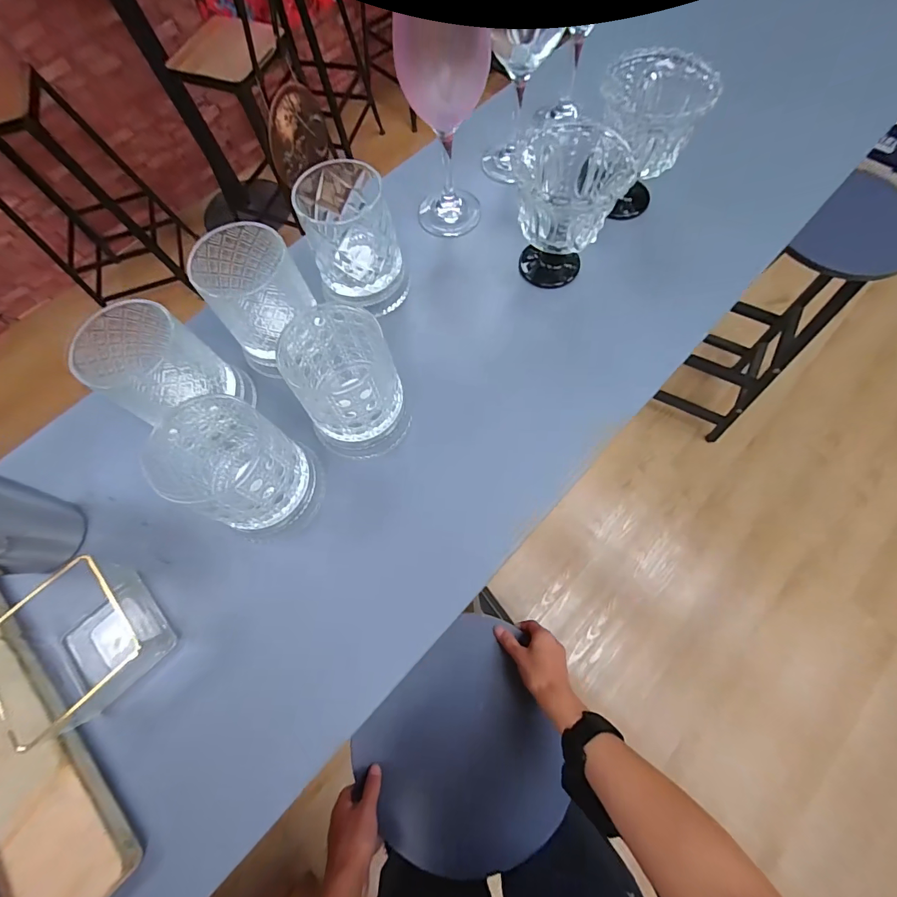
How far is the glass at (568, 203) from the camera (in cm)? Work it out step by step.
Edges: (568, 120), (568, 283)
Real span ~ 15.3 cm
Span in the image = 283 - 120 = 163 px
Focal length ~ 410 px
Distance from the camera = focal length * real span / span in the image = 410 * 15.3 / 163 = 38.5 cm
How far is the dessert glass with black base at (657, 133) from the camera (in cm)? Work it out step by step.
Edges: (710, 65), (609, 218)
Real span ~ 17.9 cm
Span in the image = sqrt((710 - 609)**2 + (218 - 65)**2) = 183 px
Distance from the camera = focal length * real span / span in the image = 410 * 17.9 / 183 = 40.1 cm
